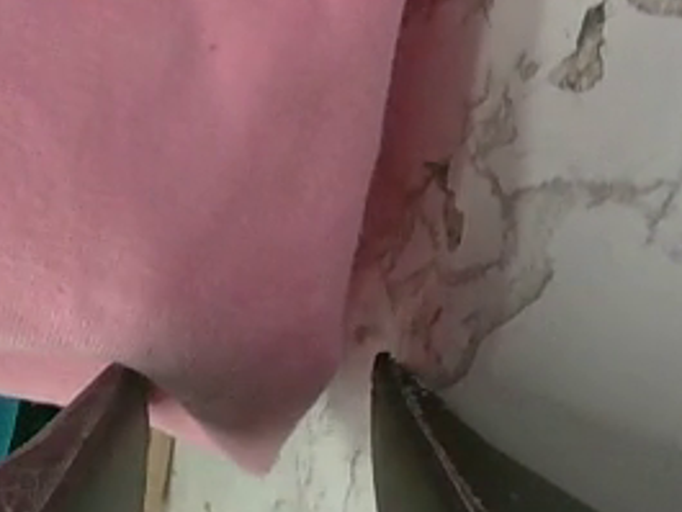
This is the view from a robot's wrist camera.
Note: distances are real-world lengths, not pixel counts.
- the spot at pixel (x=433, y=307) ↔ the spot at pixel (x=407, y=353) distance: 9 millimetres
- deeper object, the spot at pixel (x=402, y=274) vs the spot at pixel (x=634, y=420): the spot at pixel (x=402, y=274)
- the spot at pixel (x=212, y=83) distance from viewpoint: 134 millimetres
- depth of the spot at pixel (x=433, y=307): 147 millimetres
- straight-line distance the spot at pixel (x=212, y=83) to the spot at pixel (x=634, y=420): 68 millimetres
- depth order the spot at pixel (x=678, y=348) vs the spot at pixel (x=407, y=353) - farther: the spot at pixel (x=407, y=353)
